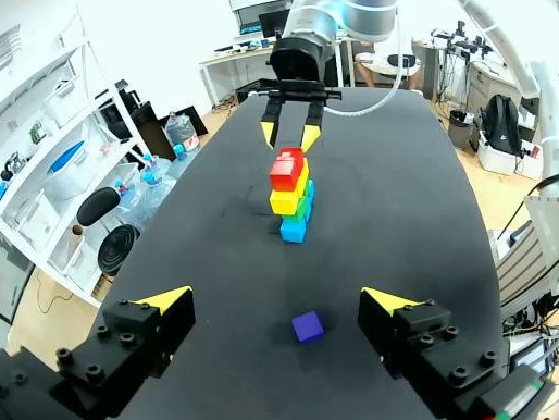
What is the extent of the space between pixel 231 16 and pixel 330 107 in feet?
11.012

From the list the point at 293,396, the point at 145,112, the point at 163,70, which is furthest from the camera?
the point at 163,70

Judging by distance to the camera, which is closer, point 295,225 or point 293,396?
point 293,396

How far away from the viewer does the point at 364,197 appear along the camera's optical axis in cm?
39.2

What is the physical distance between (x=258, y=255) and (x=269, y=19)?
3002mm

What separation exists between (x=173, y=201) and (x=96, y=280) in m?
1.302

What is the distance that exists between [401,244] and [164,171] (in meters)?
1.423

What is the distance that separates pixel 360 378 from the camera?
0.677 ft

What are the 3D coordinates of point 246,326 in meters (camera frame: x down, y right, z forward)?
(0.159, -0.044, 0.280)

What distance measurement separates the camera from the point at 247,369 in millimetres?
238

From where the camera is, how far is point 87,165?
3.354 ft

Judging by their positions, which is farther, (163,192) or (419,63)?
(419,63)

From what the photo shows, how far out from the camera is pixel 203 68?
245.5 cm

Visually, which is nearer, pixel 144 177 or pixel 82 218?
pixel 82 218

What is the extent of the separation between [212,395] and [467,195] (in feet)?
1.790

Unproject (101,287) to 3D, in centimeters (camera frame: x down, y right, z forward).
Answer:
(57.5, -129.3, 122.7)

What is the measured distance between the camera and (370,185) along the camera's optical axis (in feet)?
1.338

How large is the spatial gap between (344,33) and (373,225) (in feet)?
8.856

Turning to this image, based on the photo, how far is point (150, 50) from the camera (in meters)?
1.741

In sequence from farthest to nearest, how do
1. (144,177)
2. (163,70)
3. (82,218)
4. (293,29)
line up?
1. (163,70)
2. (144,177)
3. (82,218)
4. (293,29)

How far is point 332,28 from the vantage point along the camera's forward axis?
0.995ft

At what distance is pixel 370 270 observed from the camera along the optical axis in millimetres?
302

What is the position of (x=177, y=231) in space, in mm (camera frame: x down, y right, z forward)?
(43, -201, 422)
